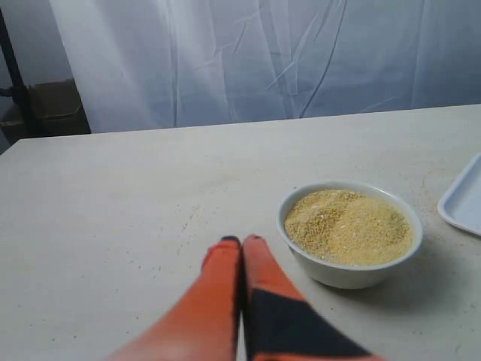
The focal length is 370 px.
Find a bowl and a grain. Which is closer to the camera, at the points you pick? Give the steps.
Bowl: at (340, 276), depth ≈ 30.1 cm
Grain: at (343, 227), depth ≈ 35.6 cm
Compare the depths: 30.1 < 35.6
Answer: bowl
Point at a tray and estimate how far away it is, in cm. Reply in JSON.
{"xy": [460, 206], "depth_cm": 42.6}
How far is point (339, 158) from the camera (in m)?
0.549
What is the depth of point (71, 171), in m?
0.586
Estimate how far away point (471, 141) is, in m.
0.562
